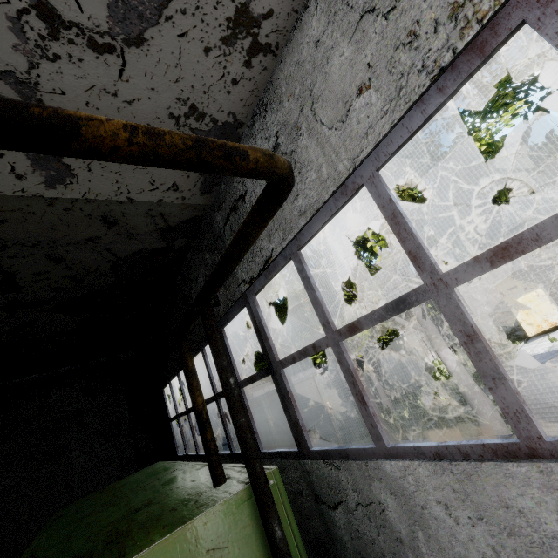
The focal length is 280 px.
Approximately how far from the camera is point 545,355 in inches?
552

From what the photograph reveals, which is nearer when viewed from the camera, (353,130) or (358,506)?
(353,130)

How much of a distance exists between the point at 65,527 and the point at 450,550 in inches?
174

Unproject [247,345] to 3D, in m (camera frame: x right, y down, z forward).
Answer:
(-2.23, 4.68, 19.56)

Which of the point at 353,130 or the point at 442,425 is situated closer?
the point at 353,130

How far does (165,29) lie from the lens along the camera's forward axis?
2607mm

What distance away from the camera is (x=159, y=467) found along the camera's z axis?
5.65 m

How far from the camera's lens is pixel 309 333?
1917 cm

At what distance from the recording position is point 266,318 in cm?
430

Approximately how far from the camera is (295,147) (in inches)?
125

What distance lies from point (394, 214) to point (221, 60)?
2.51 m

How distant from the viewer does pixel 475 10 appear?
174 cm

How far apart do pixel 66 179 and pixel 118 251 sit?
1.90 metres

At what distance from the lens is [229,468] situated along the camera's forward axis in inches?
121

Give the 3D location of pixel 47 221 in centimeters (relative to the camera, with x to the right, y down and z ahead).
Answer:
(-337, -83, 407)

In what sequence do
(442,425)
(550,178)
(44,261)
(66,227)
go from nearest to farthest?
(66,227)
(44,261)
(550,178)
(442,425)

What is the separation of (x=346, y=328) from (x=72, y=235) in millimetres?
4498

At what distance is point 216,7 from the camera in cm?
261

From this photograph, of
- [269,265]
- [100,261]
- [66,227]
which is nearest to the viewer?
[269,265]

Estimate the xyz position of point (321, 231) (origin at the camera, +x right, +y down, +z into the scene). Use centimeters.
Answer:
(48, -54, 316)

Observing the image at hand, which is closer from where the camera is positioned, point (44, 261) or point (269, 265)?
point (269, 265)

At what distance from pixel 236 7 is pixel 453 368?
8790 mm

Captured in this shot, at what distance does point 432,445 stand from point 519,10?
119 inches
